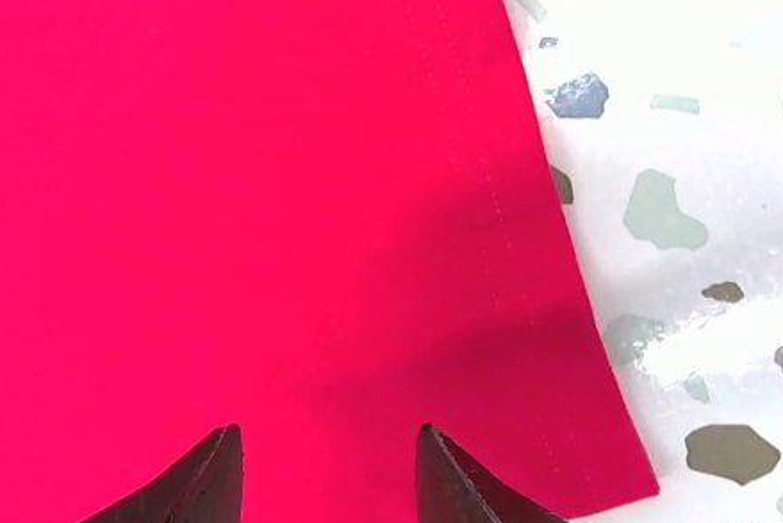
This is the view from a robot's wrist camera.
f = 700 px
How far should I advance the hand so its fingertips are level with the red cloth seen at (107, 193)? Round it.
9 centimeters.
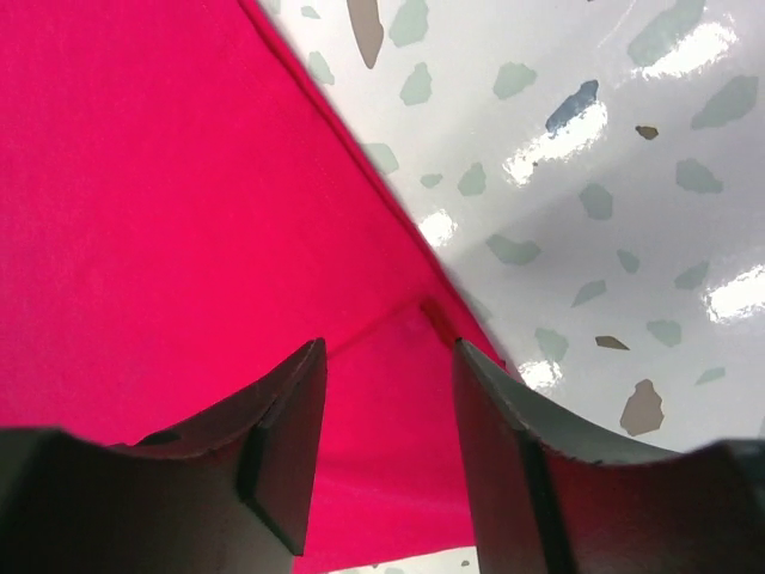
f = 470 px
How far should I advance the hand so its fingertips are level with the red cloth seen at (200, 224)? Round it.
9 centimeters.
